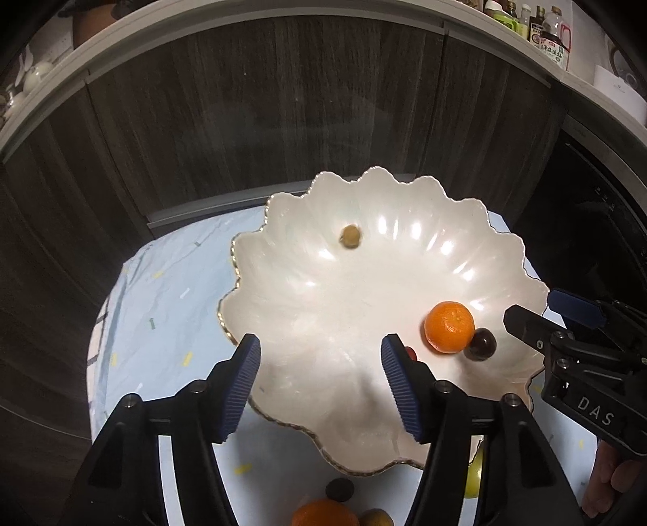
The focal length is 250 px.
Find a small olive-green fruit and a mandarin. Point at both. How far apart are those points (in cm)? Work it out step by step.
Small olive-green fruit: pixel (350, 238), depth ≈ 25.8 cm
Mandarin: pixel (449, 327), depth ≈ 17.9 cm
Gap across the image ≈ 10.9 cm
Depth gap = 25.8 − 17.9 = 7.9 cm
Straight-line distance = √(gap across the image² + depth gap²) = √(10.9² + 7.9²) = 13.5 cm
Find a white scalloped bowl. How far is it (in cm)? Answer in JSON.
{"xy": [324, 291], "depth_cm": 23.9}
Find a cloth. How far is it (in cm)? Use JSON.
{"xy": [162, 304], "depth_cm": 23.1}
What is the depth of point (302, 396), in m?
0.158
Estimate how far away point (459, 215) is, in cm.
24.3
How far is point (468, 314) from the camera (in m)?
0.183
